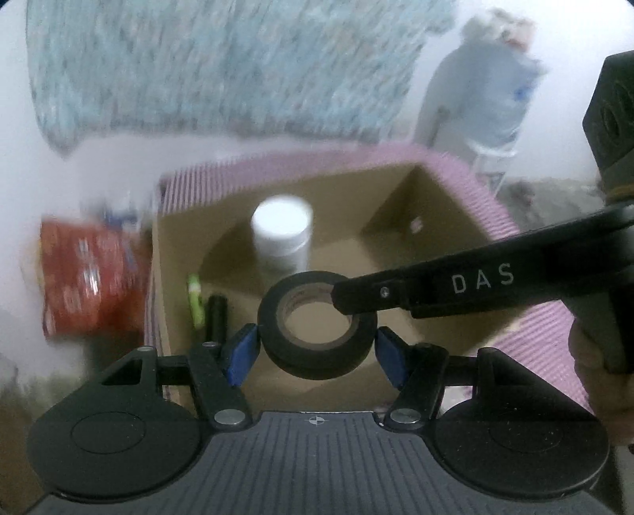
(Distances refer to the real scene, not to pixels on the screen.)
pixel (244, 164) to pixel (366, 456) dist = 50.8 cm
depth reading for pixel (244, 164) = 49.1 cm
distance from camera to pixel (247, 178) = 46.7 cm
